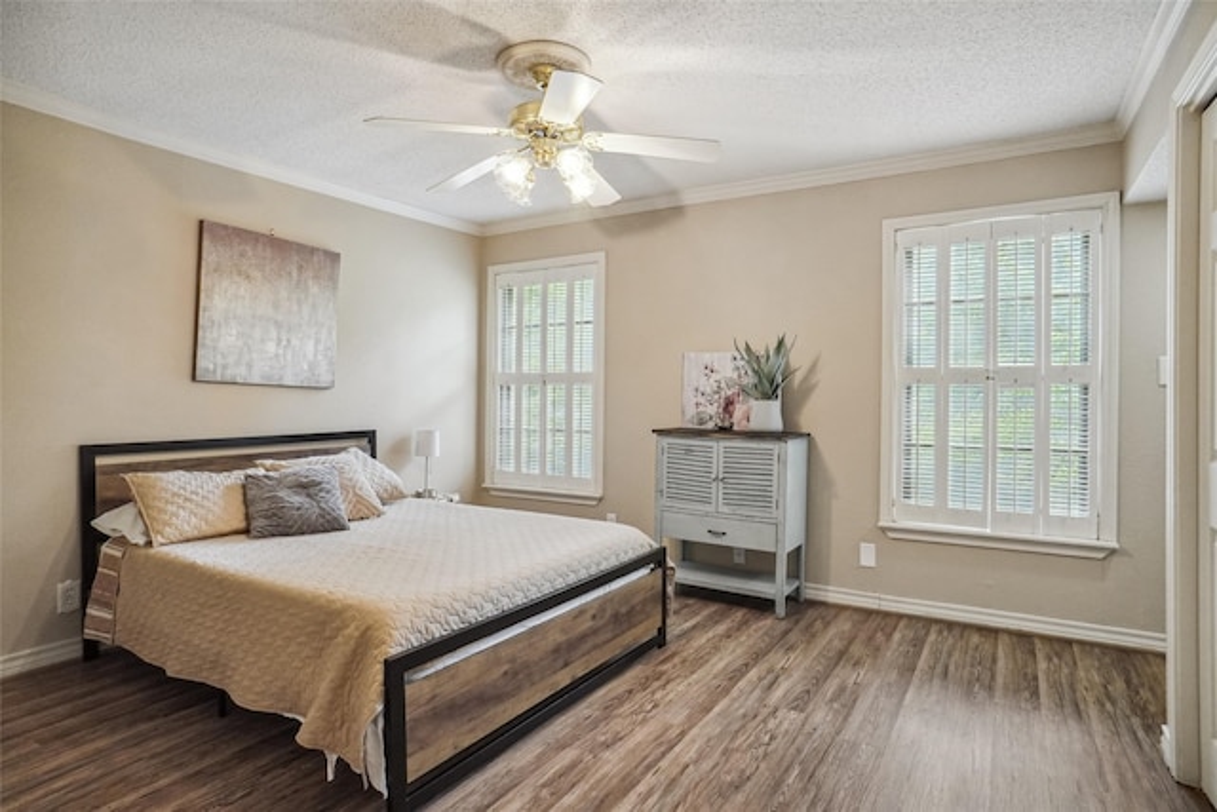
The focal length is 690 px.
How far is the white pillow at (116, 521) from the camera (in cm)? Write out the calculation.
Edge pixels: (91, 524), (145, 524)
Actual span: about 24.1 cm
Span in pixels = 145 - 91 = 54 px
Distance from the camera = focal length * actual span / span in pixels = 690 * 24.1 / 54 = 307.9 cm
